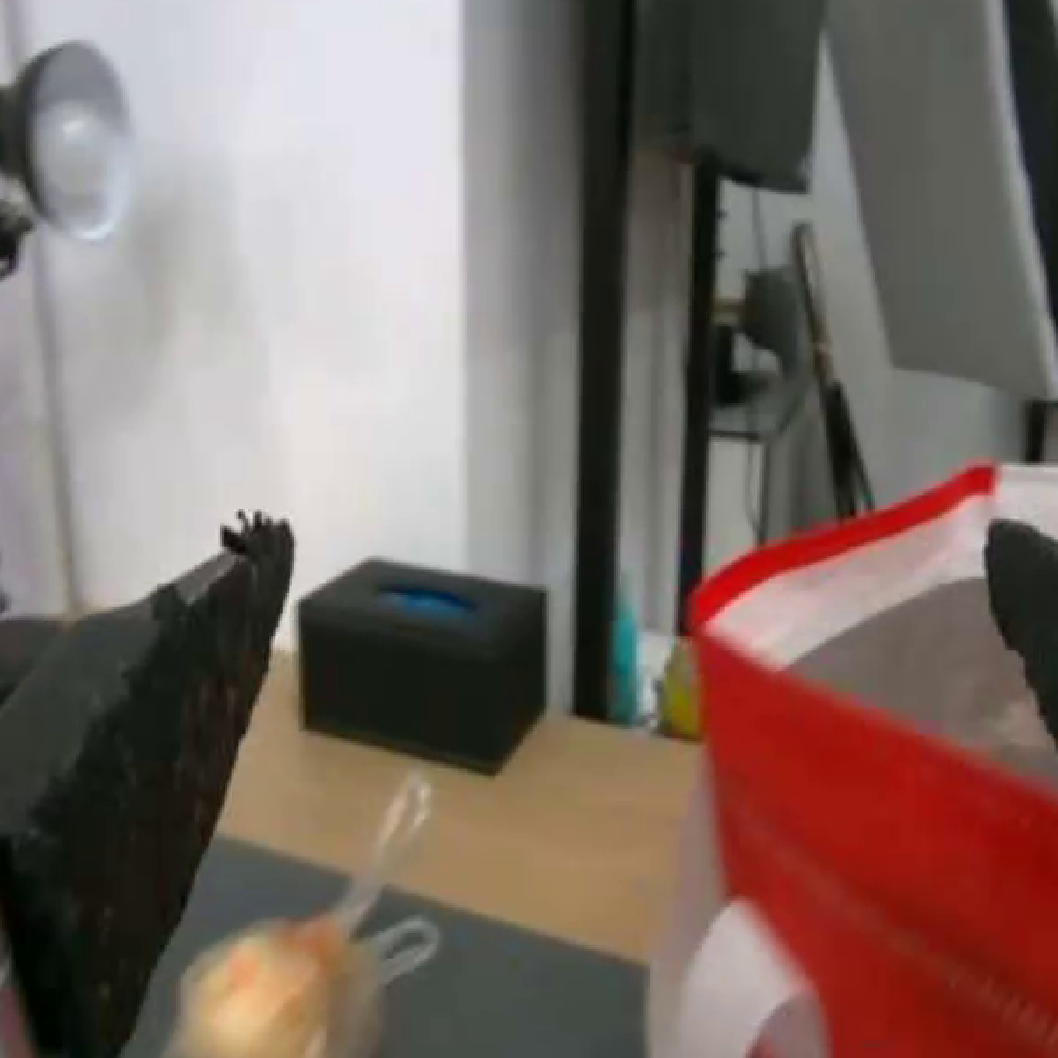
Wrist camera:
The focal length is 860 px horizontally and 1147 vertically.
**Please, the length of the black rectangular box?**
about 23 centimeters

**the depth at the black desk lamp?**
about 69 centimeters

